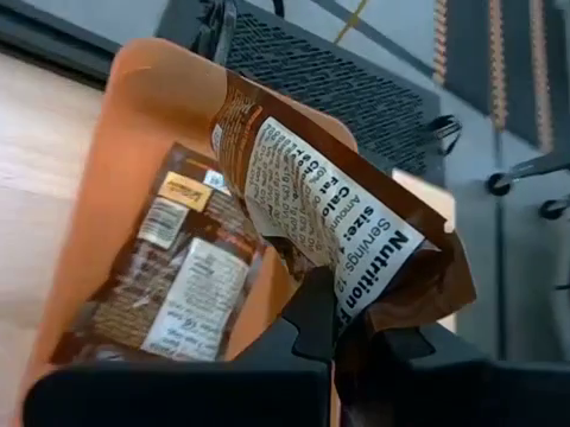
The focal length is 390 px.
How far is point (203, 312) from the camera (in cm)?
20.3
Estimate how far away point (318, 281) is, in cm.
9.3
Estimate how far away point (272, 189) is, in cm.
11.4
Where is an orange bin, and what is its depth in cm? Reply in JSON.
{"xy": [166, 84], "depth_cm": 18.0}
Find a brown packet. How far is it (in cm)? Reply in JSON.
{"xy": [159, 313], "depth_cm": 19.2}
